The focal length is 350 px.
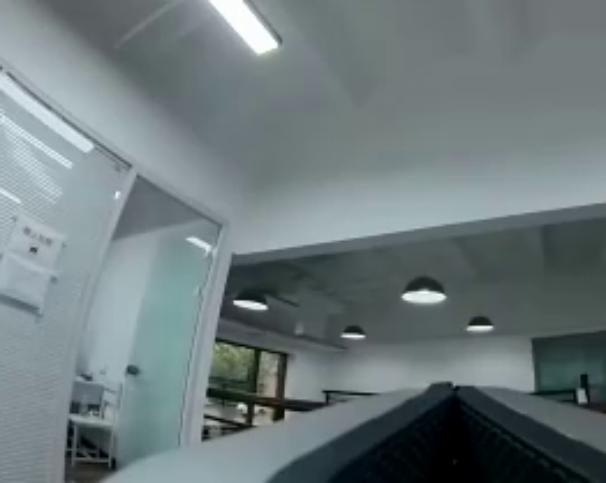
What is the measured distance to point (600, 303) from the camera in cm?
522.9

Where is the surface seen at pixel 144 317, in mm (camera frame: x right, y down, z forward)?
(-1402, 653, 3198)

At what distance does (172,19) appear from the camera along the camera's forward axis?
2.589 meters

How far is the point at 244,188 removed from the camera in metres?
3.623

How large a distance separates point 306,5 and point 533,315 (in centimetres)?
680.9

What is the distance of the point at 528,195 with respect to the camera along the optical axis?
1896mm

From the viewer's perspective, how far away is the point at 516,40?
2.252 metres

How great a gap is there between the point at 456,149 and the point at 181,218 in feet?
7.799

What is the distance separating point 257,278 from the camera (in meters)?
6.538

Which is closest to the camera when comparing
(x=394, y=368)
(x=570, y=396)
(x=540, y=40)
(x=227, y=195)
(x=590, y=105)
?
(x=590, y=105)

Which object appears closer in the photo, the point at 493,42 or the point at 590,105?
the point at 590,105

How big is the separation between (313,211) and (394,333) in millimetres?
5432

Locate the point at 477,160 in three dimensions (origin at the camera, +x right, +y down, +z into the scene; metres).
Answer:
(1.217, -0.594, 2.241)

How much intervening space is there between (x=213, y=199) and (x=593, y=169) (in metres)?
3.095

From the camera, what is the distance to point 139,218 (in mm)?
2957

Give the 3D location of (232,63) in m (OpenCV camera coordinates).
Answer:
(-0.704, -1.543, 3.063)

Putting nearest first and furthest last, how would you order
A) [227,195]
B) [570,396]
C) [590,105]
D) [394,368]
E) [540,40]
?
[590,105]
[540,40]
[227,195]
[570,396]
[394,368]

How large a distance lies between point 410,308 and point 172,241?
226.68 inches

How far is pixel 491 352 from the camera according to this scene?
6301mm

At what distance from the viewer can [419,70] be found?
284.8 cm

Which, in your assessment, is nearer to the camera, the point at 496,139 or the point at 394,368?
the point at 496,139

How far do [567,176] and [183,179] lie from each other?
9.831 feet

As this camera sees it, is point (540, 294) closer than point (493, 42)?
No
